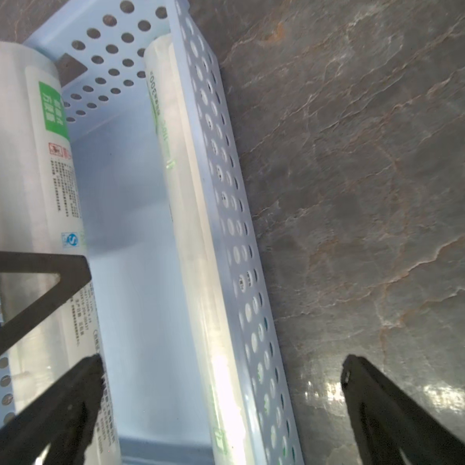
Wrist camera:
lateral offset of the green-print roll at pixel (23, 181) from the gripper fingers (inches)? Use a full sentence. The lateral offset of the green-print roll at pixel (23, 181) from the gripper fingertips is 4.5 inches left.
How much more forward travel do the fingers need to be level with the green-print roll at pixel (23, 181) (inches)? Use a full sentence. Along the gripper's pointing direction, the green-print roll at pixel (23, 181) lies ahead of the fingertips by 3.3 inches.
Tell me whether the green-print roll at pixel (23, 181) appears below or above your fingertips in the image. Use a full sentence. The green-print roll at pixel (23, 181) appears above the fingertips in the image.
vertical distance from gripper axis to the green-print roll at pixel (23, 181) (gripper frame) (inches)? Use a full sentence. On the wrist cam picture, the green-print roll at pixel (23, 181) is away from where the fingers aim, vertically, by 1.7 inches up.
